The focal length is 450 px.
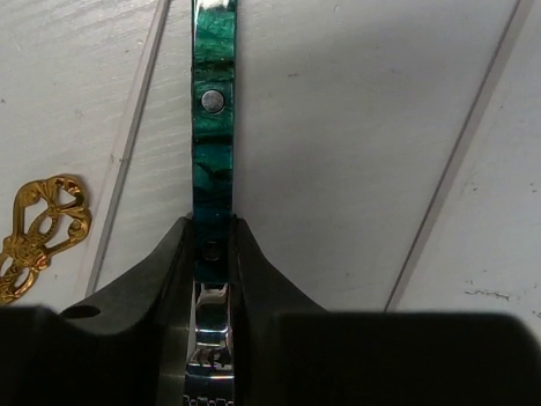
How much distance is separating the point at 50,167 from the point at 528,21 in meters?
0.148

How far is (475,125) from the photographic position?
0.139 m

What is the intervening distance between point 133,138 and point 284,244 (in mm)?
60

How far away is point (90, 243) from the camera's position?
15.0cm

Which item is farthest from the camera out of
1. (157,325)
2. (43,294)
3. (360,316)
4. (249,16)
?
(43,294)

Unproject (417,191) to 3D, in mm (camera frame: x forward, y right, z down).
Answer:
(147, 46, -4)

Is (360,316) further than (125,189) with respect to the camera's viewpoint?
No

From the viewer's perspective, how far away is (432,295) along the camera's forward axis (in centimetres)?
16.1

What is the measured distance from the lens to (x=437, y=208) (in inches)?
5.84

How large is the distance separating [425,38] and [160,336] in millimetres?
108

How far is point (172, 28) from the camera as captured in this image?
0.413 ft

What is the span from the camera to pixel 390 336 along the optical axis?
0.034 meters

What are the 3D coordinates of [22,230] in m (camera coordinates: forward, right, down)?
(0.148, -0.085, 0.010)

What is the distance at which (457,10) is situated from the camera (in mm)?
127

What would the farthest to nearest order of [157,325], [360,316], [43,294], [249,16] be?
[43,294]
[249,16]
[157,325]
[360,316]

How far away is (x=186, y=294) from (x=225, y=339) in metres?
0.044

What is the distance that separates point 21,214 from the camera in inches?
5.74

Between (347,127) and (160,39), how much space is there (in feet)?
0.201

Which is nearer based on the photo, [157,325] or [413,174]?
[157,325]

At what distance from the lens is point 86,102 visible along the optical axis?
133 mm

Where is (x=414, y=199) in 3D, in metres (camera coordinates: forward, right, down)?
(0.148, 0.045, -0.001)

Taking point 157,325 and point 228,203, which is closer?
point 157,325

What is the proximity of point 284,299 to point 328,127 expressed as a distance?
0.069 meters
